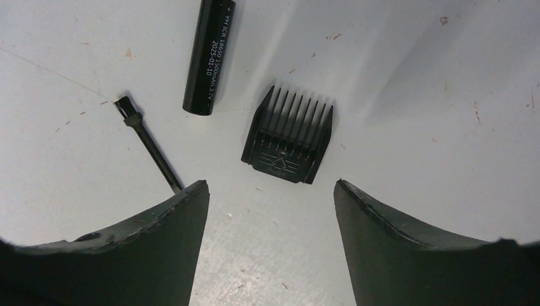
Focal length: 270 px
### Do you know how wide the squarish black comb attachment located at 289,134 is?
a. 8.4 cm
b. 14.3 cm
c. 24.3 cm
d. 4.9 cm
d.

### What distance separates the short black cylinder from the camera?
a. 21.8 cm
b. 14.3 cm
b.

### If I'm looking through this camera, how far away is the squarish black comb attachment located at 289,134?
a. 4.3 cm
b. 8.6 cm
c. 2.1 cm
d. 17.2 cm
d.

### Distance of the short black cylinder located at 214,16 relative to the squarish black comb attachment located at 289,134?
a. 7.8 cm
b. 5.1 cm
a.

